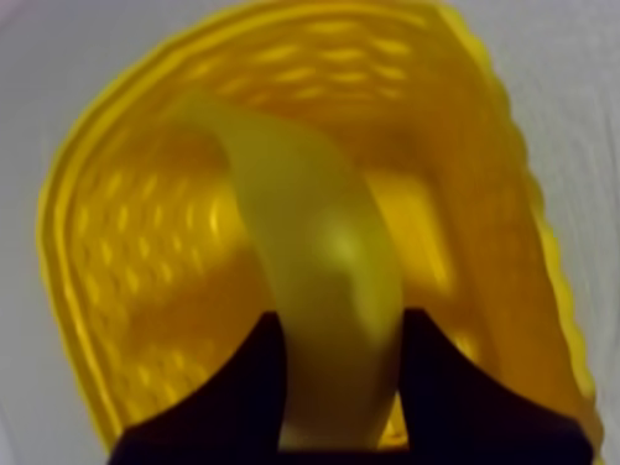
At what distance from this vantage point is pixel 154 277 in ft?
0.742

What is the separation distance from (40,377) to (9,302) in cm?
7.1

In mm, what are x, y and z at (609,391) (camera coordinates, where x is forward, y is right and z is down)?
(214, 163, 88)

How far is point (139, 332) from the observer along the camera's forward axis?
217 millimetres

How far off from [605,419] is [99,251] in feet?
0.911

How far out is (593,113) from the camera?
0.703 feet

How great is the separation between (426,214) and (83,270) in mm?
162

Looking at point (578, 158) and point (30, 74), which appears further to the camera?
point (30, 74)

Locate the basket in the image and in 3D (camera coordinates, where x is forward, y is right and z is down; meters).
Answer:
(142, 236), at (0.221, -0.080, 0.002)

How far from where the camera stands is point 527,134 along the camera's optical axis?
0.749 feet

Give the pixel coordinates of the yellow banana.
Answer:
[314,266]

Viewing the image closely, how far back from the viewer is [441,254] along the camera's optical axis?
0.222 m

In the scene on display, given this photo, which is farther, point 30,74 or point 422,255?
point 30,74

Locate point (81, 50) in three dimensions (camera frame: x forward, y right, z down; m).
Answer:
(0.314, -0.175, -0.138)

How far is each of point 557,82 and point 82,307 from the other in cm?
26.0

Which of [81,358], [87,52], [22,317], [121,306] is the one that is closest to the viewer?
[81,358]

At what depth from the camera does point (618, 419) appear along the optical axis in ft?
0.696

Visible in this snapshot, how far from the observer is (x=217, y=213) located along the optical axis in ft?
0.799

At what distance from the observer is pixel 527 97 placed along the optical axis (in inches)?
8.94
